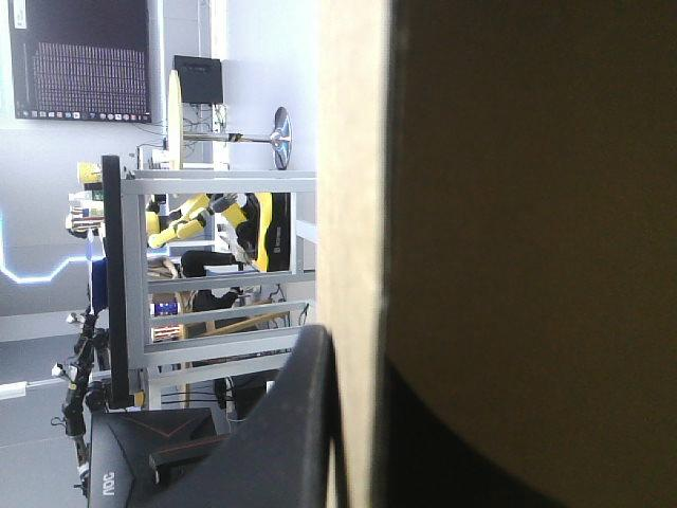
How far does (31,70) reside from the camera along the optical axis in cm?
405.3

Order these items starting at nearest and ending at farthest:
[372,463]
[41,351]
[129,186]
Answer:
[372,463]
[129,186]
[41,351]

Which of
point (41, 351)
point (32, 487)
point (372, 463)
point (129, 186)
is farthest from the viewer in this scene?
point (41, 351)

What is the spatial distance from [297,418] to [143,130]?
4.685 metres

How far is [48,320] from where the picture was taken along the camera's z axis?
13.828ft

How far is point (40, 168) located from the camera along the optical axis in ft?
13.611

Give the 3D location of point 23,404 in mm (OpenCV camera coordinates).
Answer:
(-1982, 1131, 3375)

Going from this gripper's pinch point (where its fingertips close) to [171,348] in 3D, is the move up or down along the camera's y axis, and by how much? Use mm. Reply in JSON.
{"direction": "down", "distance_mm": 239}

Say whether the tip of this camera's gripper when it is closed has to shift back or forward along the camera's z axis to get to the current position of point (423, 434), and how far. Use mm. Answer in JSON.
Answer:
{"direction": "back", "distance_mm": 46}

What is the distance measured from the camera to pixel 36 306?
13.927ft

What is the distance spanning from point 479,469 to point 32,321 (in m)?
4.808

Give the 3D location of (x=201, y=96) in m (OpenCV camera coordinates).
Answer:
(-1.075, -1.063, 4.252)

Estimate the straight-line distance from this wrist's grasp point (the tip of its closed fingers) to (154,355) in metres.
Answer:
1.136

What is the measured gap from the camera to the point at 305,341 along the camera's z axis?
107mm

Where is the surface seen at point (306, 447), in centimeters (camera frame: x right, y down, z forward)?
(-0.4, 3.0, 7.1)

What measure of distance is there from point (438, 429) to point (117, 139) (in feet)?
15.385

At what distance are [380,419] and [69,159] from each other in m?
4.689

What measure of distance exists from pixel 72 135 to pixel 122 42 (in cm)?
85.5

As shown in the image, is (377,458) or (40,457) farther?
(40,457)

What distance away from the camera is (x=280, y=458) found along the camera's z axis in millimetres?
68

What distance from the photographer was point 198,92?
4243 millimetres

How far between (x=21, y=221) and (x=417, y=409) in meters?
4.748

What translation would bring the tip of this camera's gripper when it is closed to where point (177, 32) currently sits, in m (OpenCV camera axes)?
(-1.306, -1.660, 4.260)

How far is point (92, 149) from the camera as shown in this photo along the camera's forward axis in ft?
14.028

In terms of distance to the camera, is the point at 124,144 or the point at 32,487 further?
the point at 124,144

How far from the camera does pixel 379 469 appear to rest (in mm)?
66
